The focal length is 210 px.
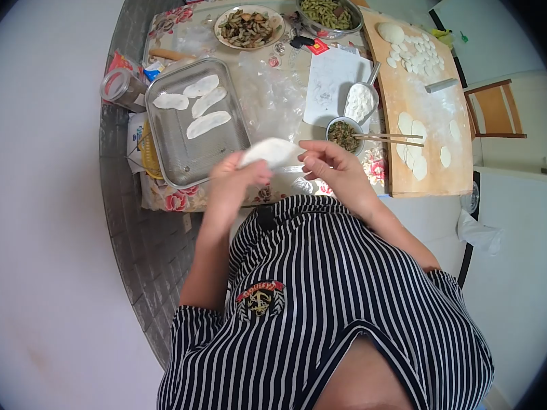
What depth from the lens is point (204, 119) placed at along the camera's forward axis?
45.8cm

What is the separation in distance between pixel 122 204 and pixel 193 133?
0.889ft

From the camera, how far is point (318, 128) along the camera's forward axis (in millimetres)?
573

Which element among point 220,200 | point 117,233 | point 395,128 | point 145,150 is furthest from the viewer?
point 395,128

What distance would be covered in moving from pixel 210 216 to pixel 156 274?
474 mm

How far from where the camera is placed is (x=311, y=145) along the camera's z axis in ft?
1.038

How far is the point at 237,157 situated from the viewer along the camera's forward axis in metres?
0.330

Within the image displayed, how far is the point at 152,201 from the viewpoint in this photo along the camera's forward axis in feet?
1.838

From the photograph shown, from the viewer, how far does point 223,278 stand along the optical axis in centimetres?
33.3

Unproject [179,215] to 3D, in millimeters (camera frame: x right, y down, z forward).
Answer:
(-434, 48, 899)

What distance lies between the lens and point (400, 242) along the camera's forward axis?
29.3cm

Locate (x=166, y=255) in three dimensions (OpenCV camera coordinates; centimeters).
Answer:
(-41.2, 19.5, 71.5)

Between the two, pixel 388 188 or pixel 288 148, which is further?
pixel 388 188

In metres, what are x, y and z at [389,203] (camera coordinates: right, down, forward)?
(1.204, -0.022, 1.934)

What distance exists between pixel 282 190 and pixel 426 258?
40.5 cm

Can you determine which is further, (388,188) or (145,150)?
(388,188)

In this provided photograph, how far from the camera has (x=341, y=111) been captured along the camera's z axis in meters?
0.558

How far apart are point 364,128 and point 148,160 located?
636 mm

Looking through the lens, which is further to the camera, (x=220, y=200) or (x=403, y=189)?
(x=403, y=189)

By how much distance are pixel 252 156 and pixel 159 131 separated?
275 millimetres

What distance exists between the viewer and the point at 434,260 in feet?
0.986

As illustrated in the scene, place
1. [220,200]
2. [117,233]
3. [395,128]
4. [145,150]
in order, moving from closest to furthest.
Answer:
[220,200] → [117,233] → [145,150] → [395,128]

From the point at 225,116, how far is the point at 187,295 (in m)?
0.400
